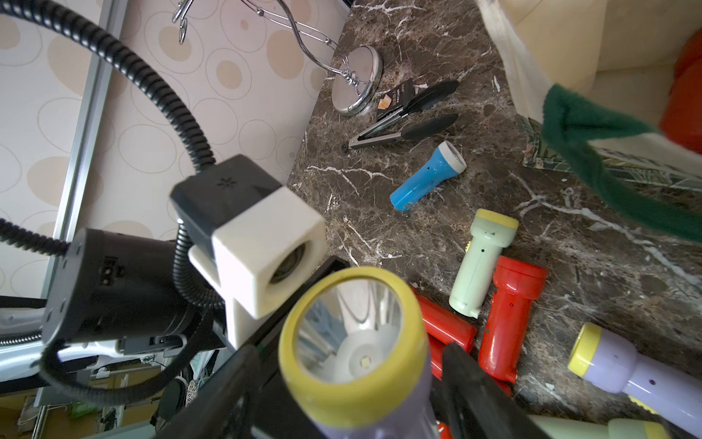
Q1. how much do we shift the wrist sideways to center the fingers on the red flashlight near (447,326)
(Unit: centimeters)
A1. About 11.9 cm right.

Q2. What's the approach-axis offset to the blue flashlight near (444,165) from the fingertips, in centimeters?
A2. Roughly 26.9 cm.

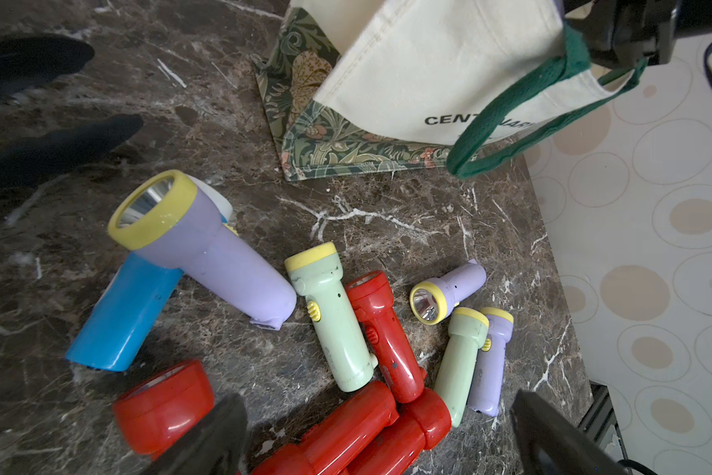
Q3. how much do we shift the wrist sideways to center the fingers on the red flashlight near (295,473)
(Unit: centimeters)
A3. About 5.7 cm left.

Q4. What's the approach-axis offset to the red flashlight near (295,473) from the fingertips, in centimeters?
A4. Roughly 4.4 cm.

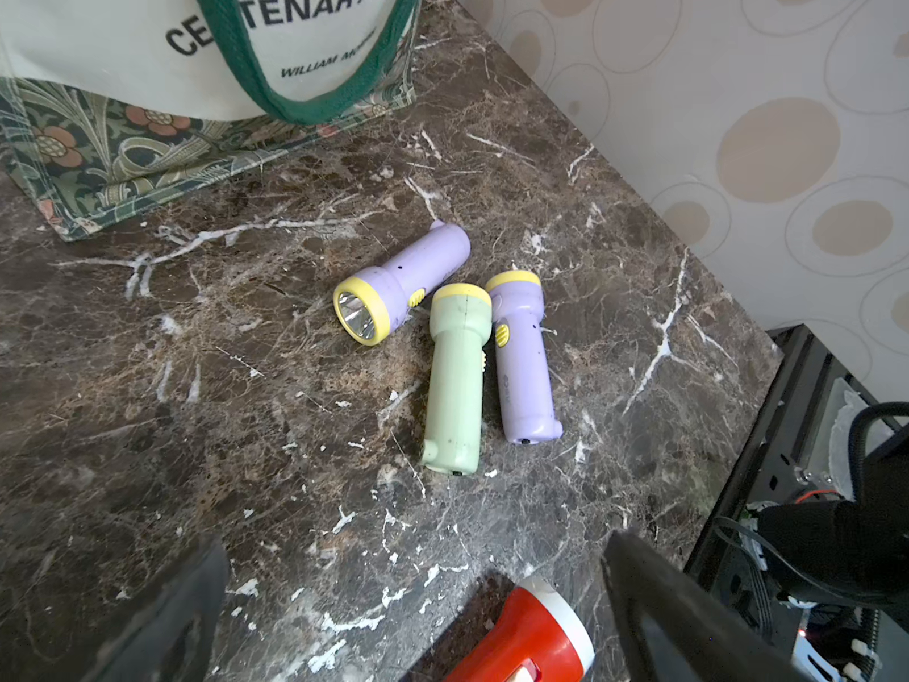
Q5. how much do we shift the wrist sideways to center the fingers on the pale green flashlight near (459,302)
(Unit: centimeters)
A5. About 3.2 cm right.

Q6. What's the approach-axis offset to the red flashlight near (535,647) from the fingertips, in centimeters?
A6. Roughly 4.5 cm.

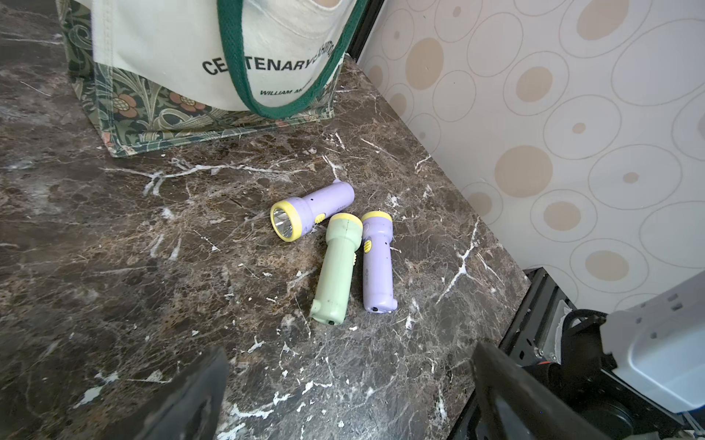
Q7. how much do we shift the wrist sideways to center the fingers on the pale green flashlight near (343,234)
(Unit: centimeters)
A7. About 0.6 cm left.

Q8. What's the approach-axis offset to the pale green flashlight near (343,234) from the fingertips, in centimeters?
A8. Roughly 19.4 cm.

